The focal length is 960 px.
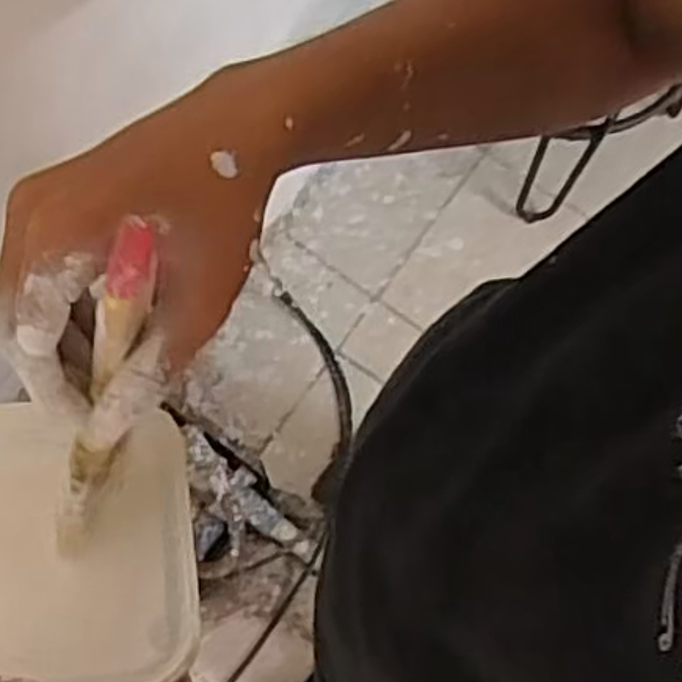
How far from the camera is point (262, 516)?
1343 millimetres

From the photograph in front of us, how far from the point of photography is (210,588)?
130.8 cm

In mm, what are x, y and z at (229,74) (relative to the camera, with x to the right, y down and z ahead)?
(-42, -96, 359)

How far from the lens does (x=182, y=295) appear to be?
0.318 metres

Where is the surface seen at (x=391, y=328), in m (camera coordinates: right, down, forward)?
(0.068, -0.014, 1.463)

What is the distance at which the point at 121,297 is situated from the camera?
0.982 ft

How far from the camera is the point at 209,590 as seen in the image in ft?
4.278

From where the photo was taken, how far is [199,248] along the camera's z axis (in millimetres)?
316

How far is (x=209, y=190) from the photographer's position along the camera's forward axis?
12.54 inches

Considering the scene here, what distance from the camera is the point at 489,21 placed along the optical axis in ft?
1.305

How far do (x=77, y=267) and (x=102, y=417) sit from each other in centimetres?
5.6

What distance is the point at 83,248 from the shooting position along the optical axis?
298mm

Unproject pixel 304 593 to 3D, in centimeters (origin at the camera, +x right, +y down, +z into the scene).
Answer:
(-5.3, 35.5, 132.1)
